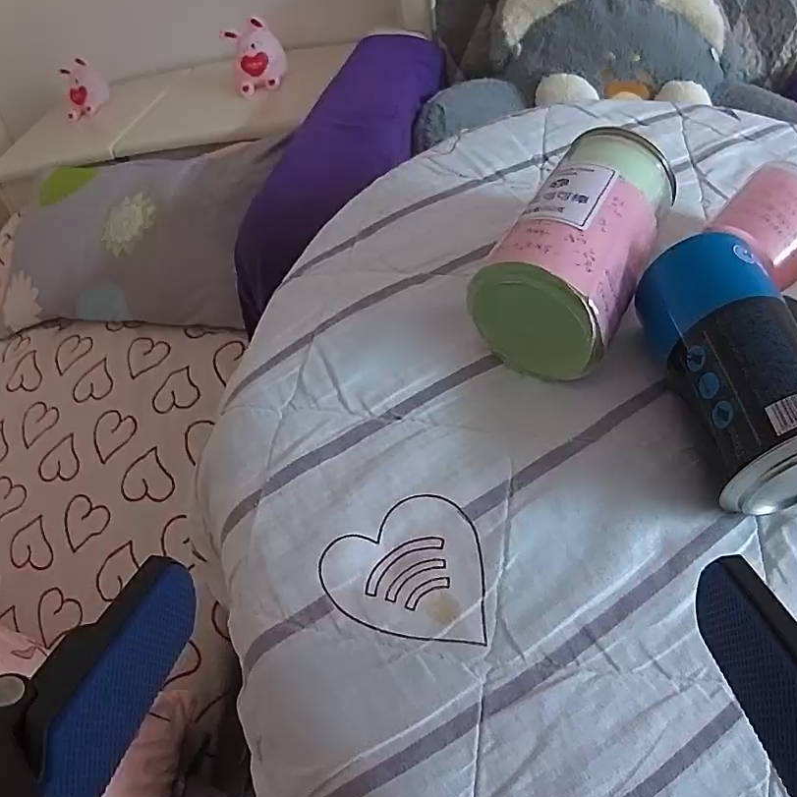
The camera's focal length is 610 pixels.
(1) Suppose each object is pasted where the other one was. Is the pink-and-green canister @ <574, 261> now to the right or left of the pink canister @ <785, 212>?
Solution: right
(2) If someone said the pink-and-green canister @ <574, 261> is to the right of the pink canister @ <785, 212> in this photo, would they be wrong?
Solution: yes
(3) Dragging both straight at the camera, does the grey plush cat reach it before the pink canister @ <785, 212>?
Solution: no
(4) If you cropped rows off the top of the photo one at a time, which of the grey plush cat or the pink-and-green canister @ <574, 261> would disappear first?
Solution: the grey plush cat
(5) Relative to the grey plush cat, is steering to the left a move toward or away from it?
Solution: away from
